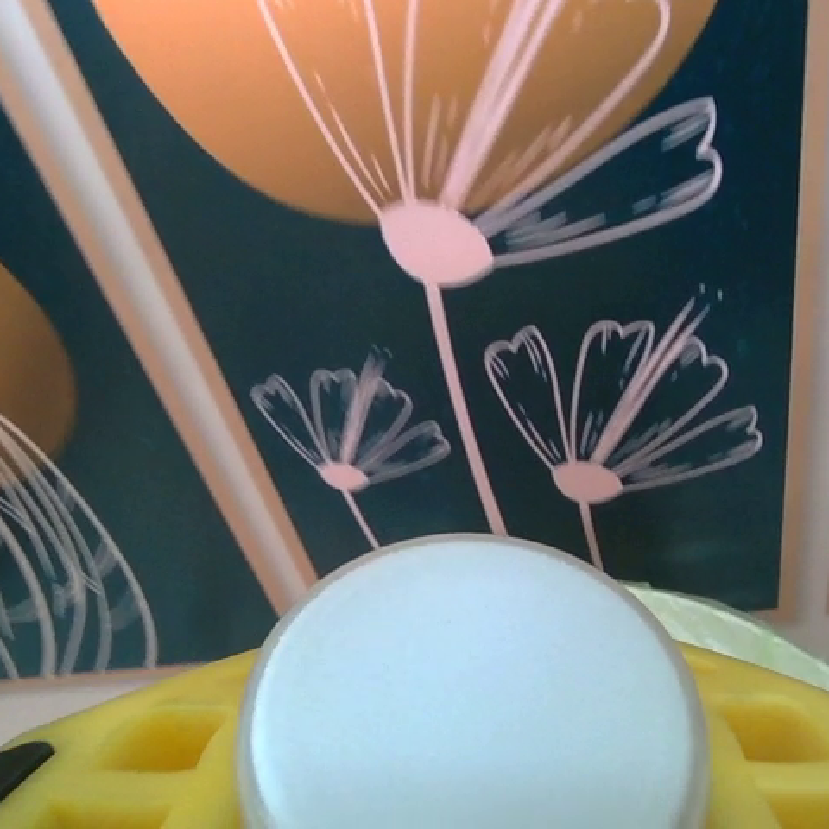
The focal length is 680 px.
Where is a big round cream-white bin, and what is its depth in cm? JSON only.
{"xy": [460, 681], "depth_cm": 6.5}
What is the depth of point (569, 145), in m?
0.306
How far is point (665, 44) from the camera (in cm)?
28.1
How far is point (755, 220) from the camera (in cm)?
31.9
